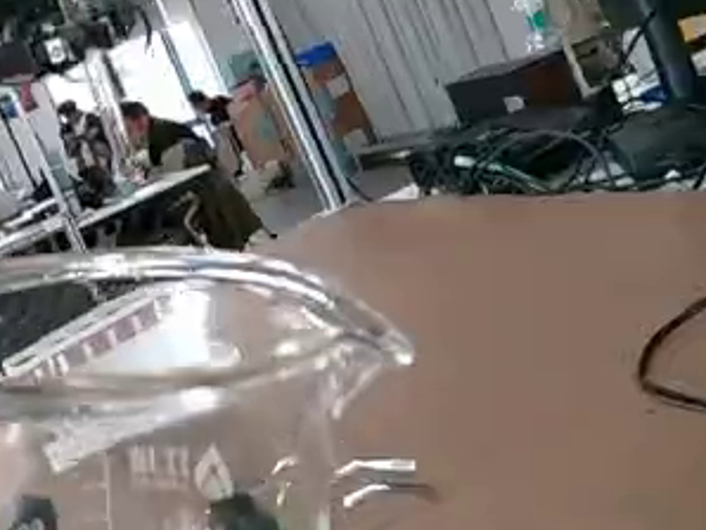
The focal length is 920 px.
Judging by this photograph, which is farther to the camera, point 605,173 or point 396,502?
point 605,173

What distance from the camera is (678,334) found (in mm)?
572

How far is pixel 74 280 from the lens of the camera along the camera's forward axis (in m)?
0.15

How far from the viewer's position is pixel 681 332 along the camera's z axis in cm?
57.4

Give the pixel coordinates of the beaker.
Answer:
(122, 464)

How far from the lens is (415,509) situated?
489 mm

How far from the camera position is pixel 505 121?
3.937 feet

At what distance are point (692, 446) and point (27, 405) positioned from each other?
40.5 centimetres

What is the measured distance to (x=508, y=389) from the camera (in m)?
0.59

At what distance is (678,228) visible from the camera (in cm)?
74.7

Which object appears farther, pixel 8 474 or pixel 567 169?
pixel 567 169

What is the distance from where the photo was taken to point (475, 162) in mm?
1153

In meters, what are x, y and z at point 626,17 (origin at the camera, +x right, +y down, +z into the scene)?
(0.327, -0.302, 1.156)

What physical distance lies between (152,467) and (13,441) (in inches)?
0.68

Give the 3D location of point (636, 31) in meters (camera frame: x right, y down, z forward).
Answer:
(0.335, -0.283, 1.149)

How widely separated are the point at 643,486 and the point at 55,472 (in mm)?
375

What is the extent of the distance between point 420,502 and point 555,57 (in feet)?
2.94

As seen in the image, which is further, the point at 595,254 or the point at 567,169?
the point at 567,169
